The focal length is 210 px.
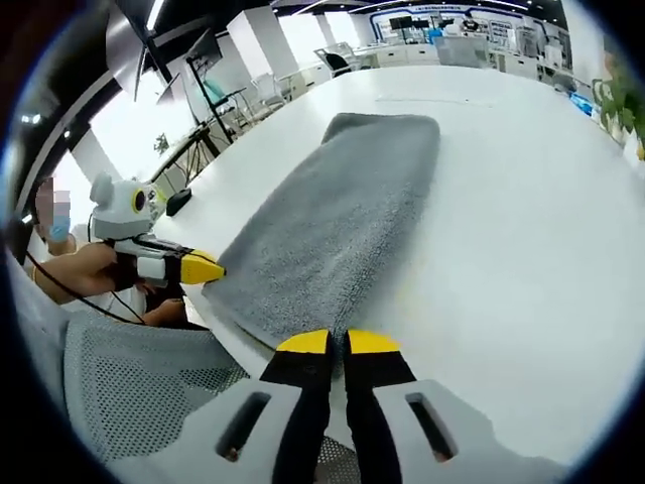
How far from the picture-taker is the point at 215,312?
0.684 feet

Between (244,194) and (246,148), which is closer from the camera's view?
(244,194)

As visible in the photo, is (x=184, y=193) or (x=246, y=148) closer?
(x=184, y=193)

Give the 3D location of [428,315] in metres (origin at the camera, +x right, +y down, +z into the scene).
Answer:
(0.072, 0.060, 0.140)

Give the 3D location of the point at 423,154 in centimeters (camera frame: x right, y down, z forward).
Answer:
(10.6, -9.3, 21.7)

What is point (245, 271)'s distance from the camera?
19.2 cm

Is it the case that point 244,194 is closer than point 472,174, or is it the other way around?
point 472,174

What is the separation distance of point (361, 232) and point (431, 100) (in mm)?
423

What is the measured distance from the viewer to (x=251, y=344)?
17.1 cm

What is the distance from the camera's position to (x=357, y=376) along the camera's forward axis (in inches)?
2.62

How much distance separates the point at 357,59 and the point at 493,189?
323.1cm

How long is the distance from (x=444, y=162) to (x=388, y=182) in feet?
0.331

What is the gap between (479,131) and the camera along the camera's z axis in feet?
0.833

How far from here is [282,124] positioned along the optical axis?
566 millimetres

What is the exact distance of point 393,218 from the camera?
0.168 meters

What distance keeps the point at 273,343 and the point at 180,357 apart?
0.396 ft

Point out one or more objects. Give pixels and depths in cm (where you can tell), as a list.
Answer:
- towel (343, 213): 19.6 cm
- grey mesh chair (131, 383)

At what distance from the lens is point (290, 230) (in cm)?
20.5
